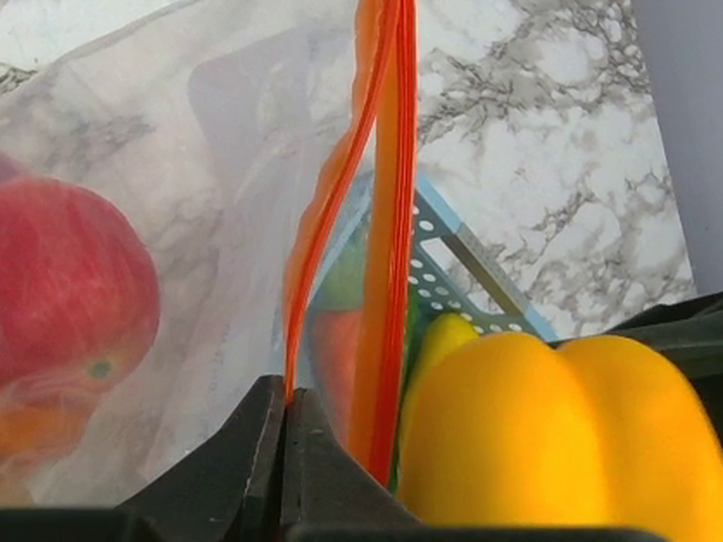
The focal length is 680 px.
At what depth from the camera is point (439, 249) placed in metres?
0.453

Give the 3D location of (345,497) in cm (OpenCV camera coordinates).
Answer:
(-0.2, 2.8, 8.3)

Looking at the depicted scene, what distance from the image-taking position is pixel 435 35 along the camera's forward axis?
52.8 cm

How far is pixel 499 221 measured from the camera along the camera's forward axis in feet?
1.852

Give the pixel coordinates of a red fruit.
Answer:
(40,282)

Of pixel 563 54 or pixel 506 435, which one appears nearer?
pixel 506 435

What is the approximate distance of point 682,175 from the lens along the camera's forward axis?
30.55 inches

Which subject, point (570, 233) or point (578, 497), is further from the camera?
point (570, 233)

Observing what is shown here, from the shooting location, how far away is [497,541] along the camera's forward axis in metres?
0.034

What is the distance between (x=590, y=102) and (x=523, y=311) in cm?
30.8

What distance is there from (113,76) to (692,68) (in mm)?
608

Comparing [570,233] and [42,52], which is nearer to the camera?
[42,52]

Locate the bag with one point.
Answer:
(126, 190)

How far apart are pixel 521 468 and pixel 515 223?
48.0 centimetres

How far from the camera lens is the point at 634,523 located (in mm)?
112

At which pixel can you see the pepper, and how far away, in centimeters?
(584, 501), 11.3 centimeters

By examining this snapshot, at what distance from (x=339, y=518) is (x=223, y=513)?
0.013 m

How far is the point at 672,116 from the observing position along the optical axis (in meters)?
0.763

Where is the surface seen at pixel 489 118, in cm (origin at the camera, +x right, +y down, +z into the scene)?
(10.2, -12.2, 56.4)

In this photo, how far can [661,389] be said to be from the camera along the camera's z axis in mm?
125
